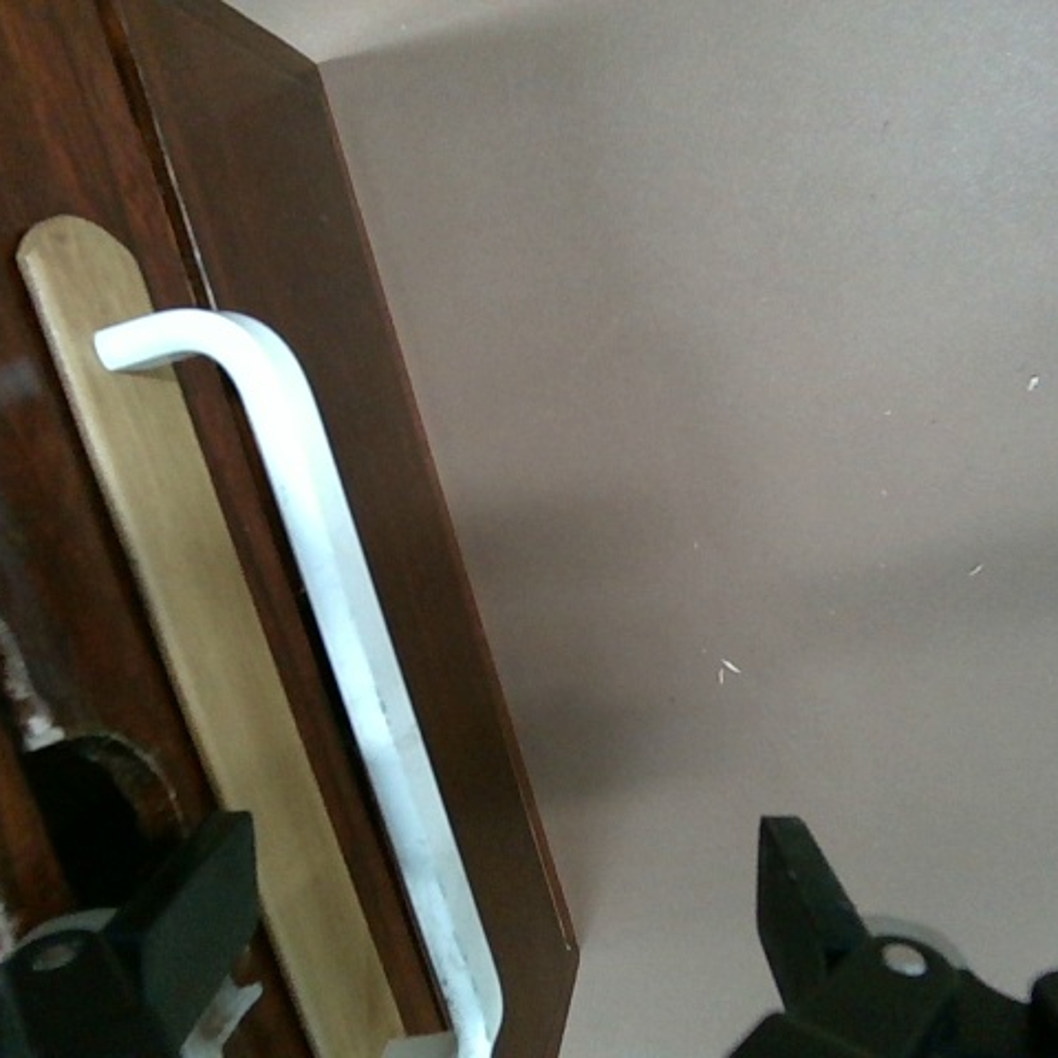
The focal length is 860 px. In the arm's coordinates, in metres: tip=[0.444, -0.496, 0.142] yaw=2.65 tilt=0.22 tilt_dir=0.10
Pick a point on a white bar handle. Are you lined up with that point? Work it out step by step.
White bar handle: pixel (325, 576)
Going straight down, the gripper lands at: (610, 620)
Error right in the picture ≈ -0.030 m
Error up in the picture ≈ 0.058 m
Picture right, in the arm's axes = (cos(yaw), sin(yaw)) = (cos(2.65), sin(2.65)) = (-0.882, 0.472)
Picture up, in the arm's axes = (-sin(yaw), cos(yaw)) = (-0.472, -0.882)
Move = error right × picture right + error up × picture up = -0.030 × (-0.882, 0.472) + 0.058 × (-0.472, -0.882) = (-0.001, -0.065) m
Target = tip + move = (0.444, -0.496) + (-0.001, -0.065) = (0.443, -0.561) m
Distance to move = √((-0.001)² + (-0.065)²) = 0.065 m
Lined up (within 0.02 m)? 0.065 ≥ 0.02, so no
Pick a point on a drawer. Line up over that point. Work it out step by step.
Drawer: pixel (245, 221)
Going straight down, the gripper lands at: (610, 620)
Error right in the picture ≈ -0.080 m
Error up in the picture ≈ 0.130 m
Picture right, in the arm's axes = (cos(yaw), sin(yaw)) = (cos(2.65), sin(2.65)) = (-0.882, 0.472)
Picture up, in the arm's axes = (-sin(yaw), cos(yaw)) = (-0.472, -0.882)
Move = error right × picture right + error up × picture up = -0.080 × (-0.882, 0.472) + 0.130 × (-0.472, -0.882) = (0.009, -0.152) m
Target = tip + move = (0.444, -0.496) + (0.009, -0.152) = (0.453, -0.648) m
Distance to move = √(0.009² + (-0.152)²) = 0.152 m
Already lined up (within 0.02 m)? 0.152 ≥ 0.02, so no
